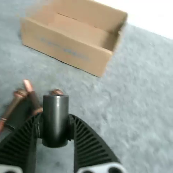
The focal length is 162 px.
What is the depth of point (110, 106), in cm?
23.6
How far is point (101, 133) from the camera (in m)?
0.206
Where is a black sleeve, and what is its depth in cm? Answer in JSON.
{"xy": [55, 112], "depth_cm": 11.7}
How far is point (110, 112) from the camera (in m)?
0.229
